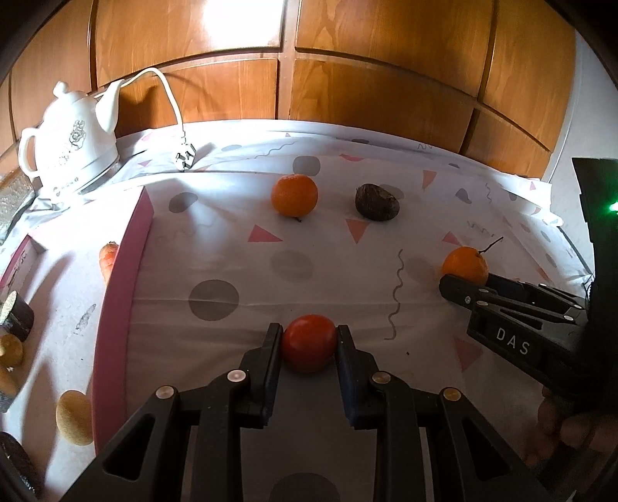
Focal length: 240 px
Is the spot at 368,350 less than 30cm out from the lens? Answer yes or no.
Yes
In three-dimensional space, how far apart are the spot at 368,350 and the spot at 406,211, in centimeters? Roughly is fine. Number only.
17
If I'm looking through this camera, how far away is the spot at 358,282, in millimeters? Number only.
156
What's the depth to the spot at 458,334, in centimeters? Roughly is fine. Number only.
13
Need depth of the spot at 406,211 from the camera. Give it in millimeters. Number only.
230
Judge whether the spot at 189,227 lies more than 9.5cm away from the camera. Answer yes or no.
Yes
